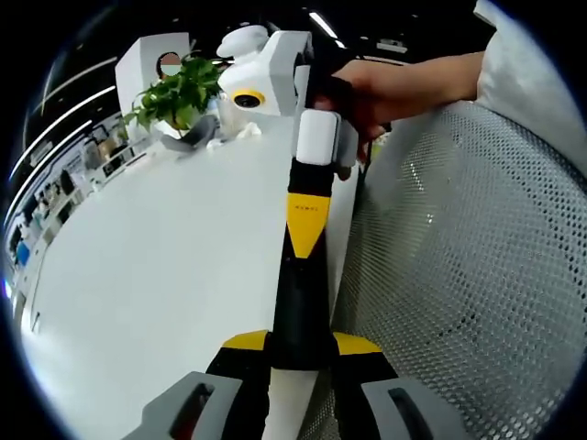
Please estimate how far point 194,125 lies from the table at 165,257. ~19.3 inches
Please estimate how far point 167,364 lies from point 255,136. ~20.4 inches
Please estimate how far point 221,148 lies from point 355,212. ~14.8 inches
Please estimate how far point 304,209 lies from point 172,116. ~22.5 inches
Tell me the distance from the viewpoint to the table at 165,257. ~7.0 inches
depth from camera for point 304,209 ~4.7 inches
7 inches: is point 221,148 farther than that from the camera? Write 1 for yes and 0 for no. 1
I'd like the distance from the camera to point 167,364. ~3.9 inches
